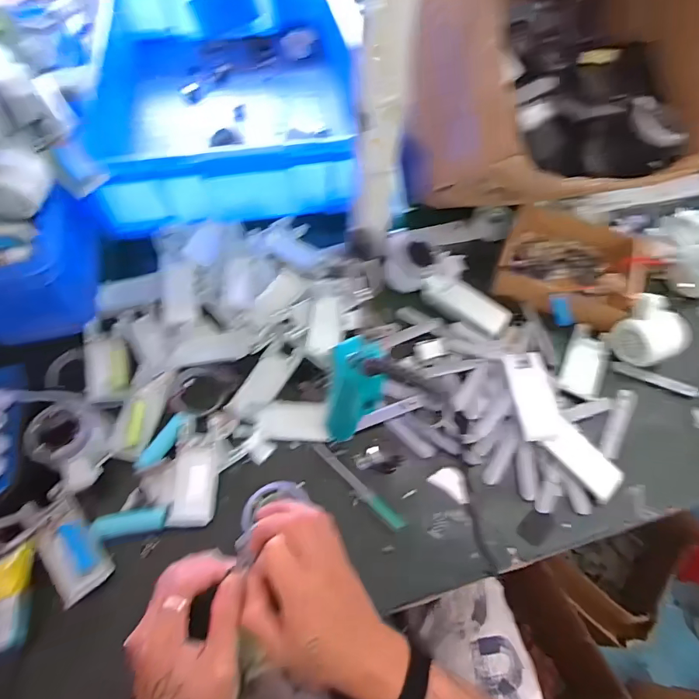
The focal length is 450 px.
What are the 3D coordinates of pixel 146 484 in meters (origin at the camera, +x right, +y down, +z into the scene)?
(-0.203, 0.135, 0.451)

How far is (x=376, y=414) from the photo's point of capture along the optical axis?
1.604 ft

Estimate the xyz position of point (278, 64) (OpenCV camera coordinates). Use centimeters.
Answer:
(-13.6, -54.7, 86.5)

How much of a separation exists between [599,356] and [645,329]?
0.180 feet

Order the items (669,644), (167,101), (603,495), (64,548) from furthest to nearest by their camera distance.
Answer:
(669,644), (167,101), (603,495), (64,548)

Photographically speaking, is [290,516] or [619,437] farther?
[619,437]

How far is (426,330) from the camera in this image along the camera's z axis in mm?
558

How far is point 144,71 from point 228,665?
0.914 m

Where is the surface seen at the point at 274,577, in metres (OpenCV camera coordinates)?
(-0.058, 0.175, 0.347)

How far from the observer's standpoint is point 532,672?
1.879 feet

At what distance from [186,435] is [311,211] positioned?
0.357m

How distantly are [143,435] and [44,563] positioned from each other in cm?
13.5

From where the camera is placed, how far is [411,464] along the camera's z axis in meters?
0.474

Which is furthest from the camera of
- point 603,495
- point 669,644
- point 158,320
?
point 669,644

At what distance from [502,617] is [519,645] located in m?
0.040

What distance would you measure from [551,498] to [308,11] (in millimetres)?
988

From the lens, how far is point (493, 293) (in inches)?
23.31

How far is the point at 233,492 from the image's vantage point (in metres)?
0.462

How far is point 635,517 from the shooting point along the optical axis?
46.0 cm

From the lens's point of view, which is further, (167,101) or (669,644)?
(669,644)

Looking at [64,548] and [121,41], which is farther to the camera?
[121,41]

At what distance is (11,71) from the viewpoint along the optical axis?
0.500m

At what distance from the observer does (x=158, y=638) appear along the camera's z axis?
1.076ft
